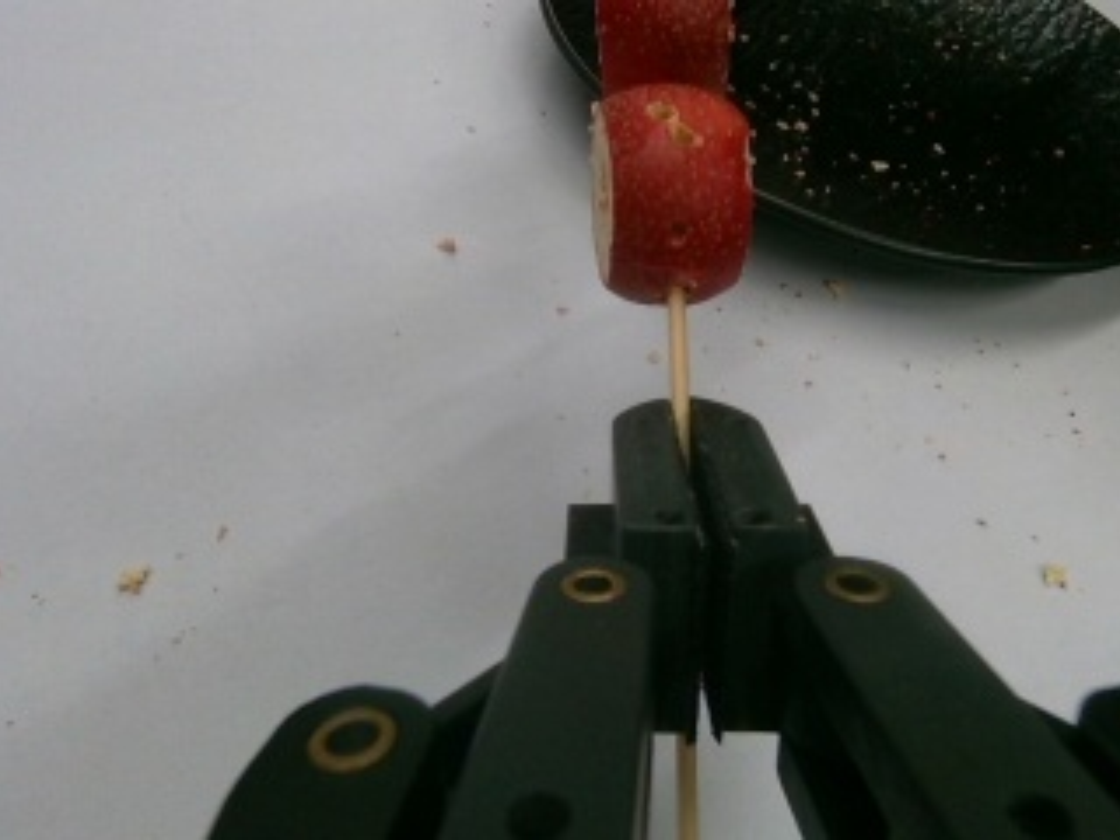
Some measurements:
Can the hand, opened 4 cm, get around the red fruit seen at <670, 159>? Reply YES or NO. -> YES
